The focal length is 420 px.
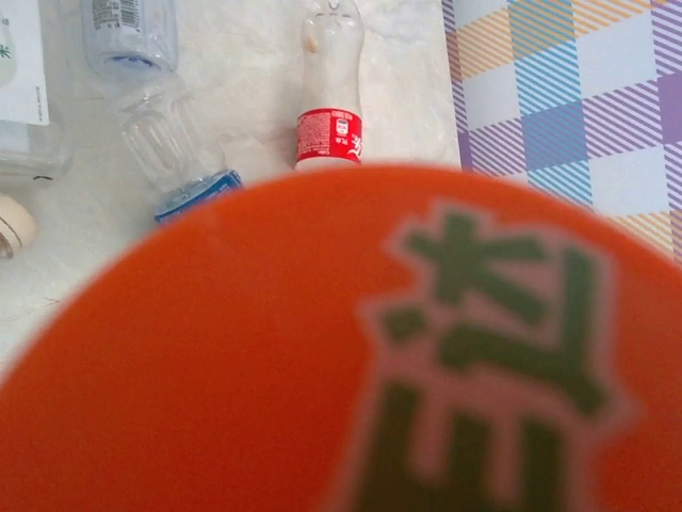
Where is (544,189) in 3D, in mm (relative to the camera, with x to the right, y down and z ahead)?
(328, -107, 654)

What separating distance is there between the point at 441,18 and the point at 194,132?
504 millimetres

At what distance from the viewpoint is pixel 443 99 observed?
636 millimetres

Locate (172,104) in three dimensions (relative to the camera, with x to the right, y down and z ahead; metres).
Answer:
(-0.124, -0.117, 0.318)

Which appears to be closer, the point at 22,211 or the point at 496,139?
the point at 22,211

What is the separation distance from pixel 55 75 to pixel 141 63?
5.5 cm

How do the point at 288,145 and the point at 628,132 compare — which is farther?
the point at 628,132

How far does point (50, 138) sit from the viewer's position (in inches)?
8.43

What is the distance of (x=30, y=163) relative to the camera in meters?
0.21

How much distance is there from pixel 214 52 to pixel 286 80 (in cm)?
7.7

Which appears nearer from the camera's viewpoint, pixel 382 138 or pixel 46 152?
pixel 46 152

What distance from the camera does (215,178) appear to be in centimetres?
27.6

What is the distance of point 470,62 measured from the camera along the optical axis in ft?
2.31

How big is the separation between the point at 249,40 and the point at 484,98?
1.526ft

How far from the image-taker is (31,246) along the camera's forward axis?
24.7 cm

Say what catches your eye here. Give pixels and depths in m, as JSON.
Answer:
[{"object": "crushed blue-labelled bottle", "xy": [181, 176], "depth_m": 0.319}]

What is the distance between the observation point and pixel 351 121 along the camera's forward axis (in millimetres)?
373

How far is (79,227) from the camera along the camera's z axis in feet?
0.88
